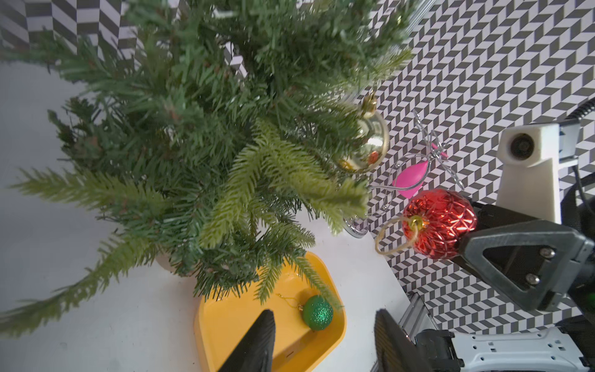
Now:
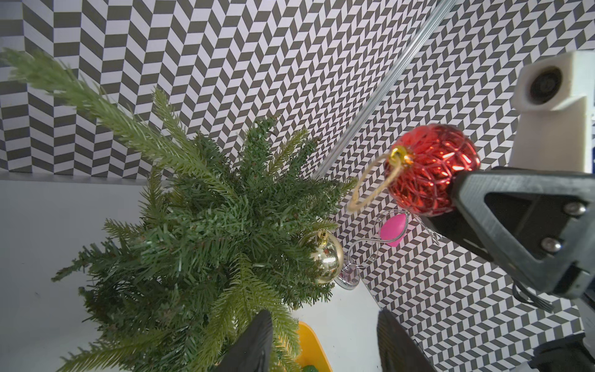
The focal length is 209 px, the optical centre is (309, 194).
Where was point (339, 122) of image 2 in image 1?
hidden
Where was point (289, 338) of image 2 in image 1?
[327, 209]
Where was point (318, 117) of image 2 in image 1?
hidden
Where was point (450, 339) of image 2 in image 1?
[455, 293]
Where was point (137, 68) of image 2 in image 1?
out of view
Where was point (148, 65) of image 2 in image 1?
out of view
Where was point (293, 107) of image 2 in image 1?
hidden
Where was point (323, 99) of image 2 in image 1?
hidden
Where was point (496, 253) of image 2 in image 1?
moved
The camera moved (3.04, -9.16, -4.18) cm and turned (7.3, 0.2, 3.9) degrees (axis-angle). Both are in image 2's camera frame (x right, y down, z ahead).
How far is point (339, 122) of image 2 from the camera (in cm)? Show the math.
In image 1: hidden, so can't triangulate
Estimated depth ≈ 77.4 cm
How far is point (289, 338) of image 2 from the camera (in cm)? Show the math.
In image 1: (327, 209)
Lens distortion: small, but non-square pixels can throw off triangulation
Estimated depth ≈ 18.3 cm
